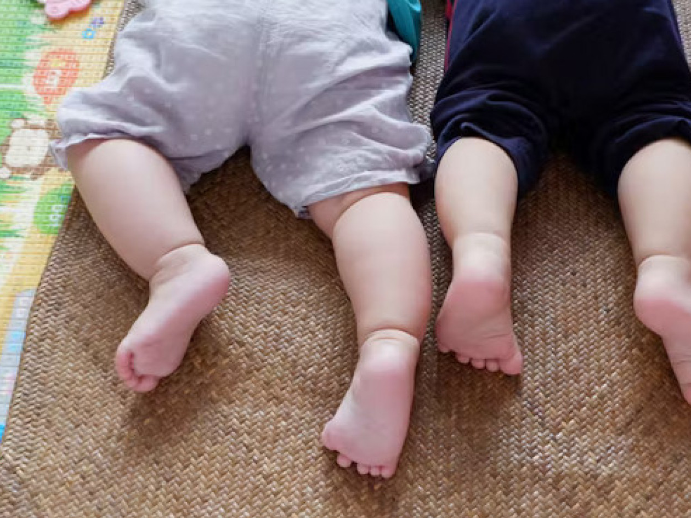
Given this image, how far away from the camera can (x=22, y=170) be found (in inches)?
46.8

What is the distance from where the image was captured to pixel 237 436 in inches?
36.6

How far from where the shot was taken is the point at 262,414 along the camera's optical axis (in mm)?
942

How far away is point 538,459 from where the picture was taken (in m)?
0.90

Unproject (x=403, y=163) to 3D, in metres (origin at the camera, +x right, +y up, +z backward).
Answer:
(0.07, 0.11, -1.01)

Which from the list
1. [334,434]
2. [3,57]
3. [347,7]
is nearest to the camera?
[334,434]

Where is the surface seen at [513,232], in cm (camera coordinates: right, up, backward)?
(20, 3, -106)

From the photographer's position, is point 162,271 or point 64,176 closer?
point 162,271

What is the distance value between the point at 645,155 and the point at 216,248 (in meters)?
0.51

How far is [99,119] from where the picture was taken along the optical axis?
3.27 feet

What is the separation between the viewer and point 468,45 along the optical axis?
40.7 inches

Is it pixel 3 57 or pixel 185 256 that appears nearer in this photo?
pixel 185 256

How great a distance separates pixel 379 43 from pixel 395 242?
0.27 meters

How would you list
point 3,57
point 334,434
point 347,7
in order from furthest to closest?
point 3,57
point 347,7
point 334,434

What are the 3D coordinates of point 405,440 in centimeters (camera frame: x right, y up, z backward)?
(6, -19, -92)

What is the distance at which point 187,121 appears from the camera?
3.31ft

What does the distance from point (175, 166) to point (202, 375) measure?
255 mm

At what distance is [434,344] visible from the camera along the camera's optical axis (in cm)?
98

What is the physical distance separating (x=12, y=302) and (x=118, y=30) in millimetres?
416

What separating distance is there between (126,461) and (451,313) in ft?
1.20

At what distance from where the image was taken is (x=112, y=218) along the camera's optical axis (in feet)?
3.19

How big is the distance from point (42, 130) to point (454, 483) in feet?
2.43
